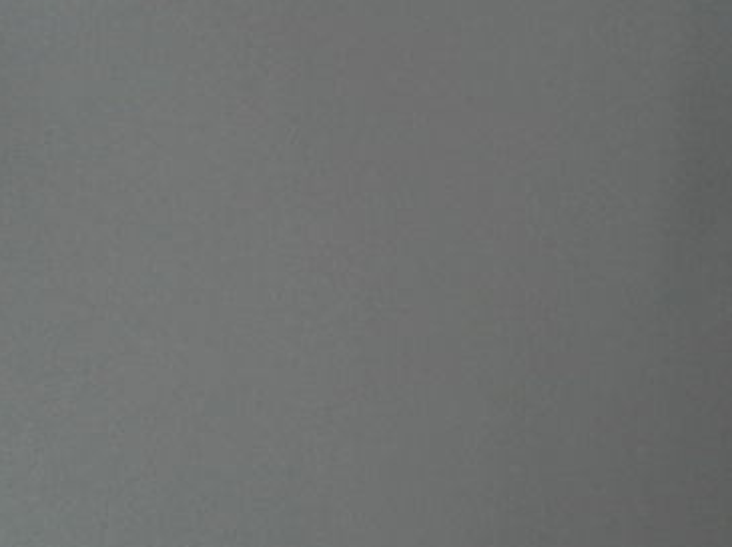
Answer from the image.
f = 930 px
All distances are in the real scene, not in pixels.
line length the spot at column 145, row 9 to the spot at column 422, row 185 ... 125 mm
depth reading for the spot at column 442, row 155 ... 352 mm
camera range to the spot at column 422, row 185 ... 352 mm
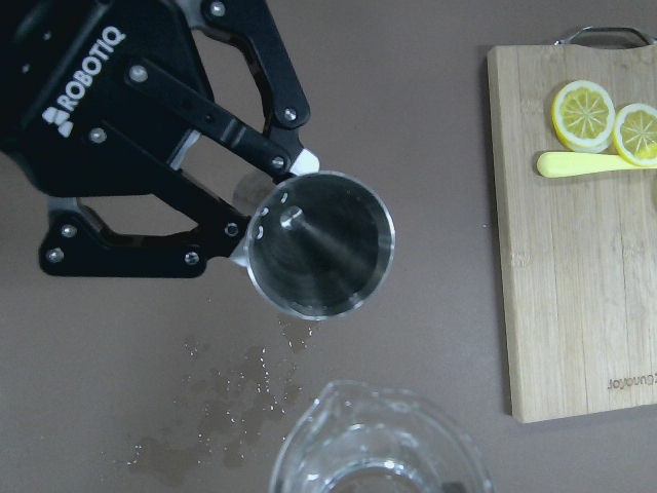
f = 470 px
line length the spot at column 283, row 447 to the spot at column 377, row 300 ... 145 mm
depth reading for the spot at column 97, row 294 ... 375 mm
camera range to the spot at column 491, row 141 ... 425 mm
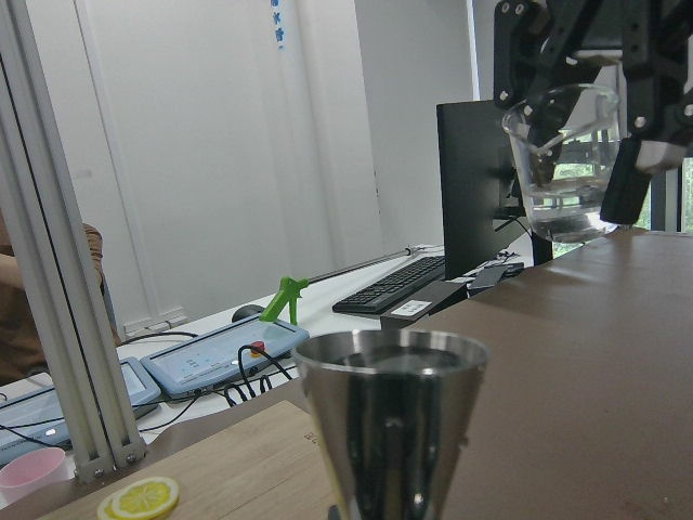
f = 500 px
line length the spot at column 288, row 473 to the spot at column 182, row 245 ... 2246 mm
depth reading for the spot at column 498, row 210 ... 1072 mm
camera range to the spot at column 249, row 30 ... 2656 mm
